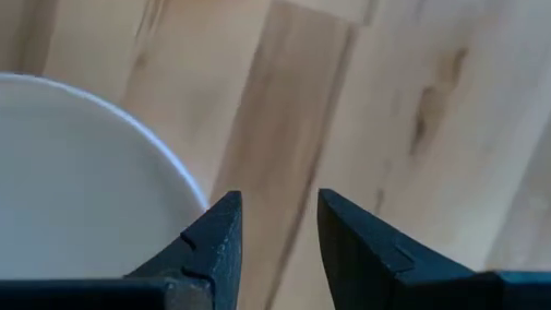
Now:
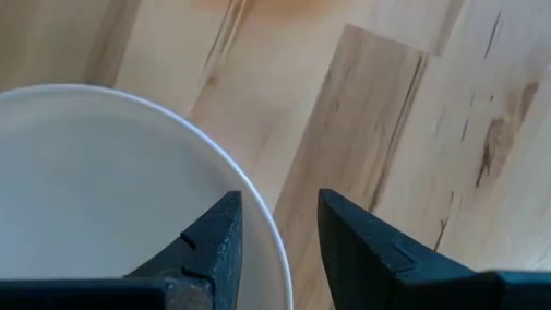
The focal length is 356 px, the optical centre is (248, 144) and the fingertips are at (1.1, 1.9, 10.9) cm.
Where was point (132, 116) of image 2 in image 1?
[61, 102]
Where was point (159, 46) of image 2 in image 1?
[85, 29]
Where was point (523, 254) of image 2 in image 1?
[459, 220]
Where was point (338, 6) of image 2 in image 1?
out of view
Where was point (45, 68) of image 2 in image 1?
out of view
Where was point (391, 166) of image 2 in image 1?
[326, 140]
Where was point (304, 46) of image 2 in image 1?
[232, 22]
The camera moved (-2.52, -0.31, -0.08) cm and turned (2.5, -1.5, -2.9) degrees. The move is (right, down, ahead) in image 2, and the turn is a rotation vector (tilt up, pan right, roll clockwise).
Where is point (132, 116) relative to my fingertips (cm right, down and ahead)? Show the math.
In image 1: (61, 102)
Lens distortion: small
With the camera's turn undone = (61, 102) rotated by (-2.5, 1.5, 2.9) degrees = (75, 109)
Parallax in x = 75 - 132 = -57 px
Pixels from centre = 75 - 248 = -173 px
Depth = (focal length · move right - pixels from centre · move ahead) / parallax = (356 · (-2.52) - (-173) · (-0.08)) / (-57) = (-897.12 - 13.84) / (-57) = -910.96 / (-57) = 16.0 cm
Right of the camera = (x - centre x) · depth / focal length = (132 - 248) · 16.0 / 356 = -5.2 cm
Down from the camera = (y - centre y) · depth / focal length = (116 - 144) · 16.0 / 356 = -1.3 cm
Offset = (right, down, depth) - fingertips = (-5.2, -1.3, 16.0) - (1.1, 1.9, 10.9) = (-6.3, -3.2, 5.1) cm
Would the fingertips close on that exact spot? no
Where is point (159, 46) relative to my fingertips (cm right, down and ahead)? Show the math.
In image 1: (85, 29)
Lens distortion: small
With the camera's turn undone = (85, 29) rotated by (-2.5, 1.5, 2.9) degrees = (104, 39)
Parallax in x = 104 - 159 = -55 px
Pixels from centre = 104 - 248 = -144 px
Depth = (focal length · move right - pixels from centre · move ahead) / parallax = (356 · (-2.52) - (-144) · (-0.08)) / (-55) = (-897.12 - 11.52) / (-55) = -908.64 / (-55) = 16.5 cm
Right of the camera = (x - centre x) · depth / focal length = (159 - 248) · 16.5 / 356 = -4.1 cm
Down from the camera = (y - centre y) · depth / focal length = (46 - 144) · 16.5 / 356 = -4.5 cm
Offset = (right, down, depth) - fingertips = (-4.1, -4.5, 16.5) - (1.1, 1.9, 10.9) = (-5.2, -6.4, 5.6) cm
Would the fingertips close on that exact spot? no
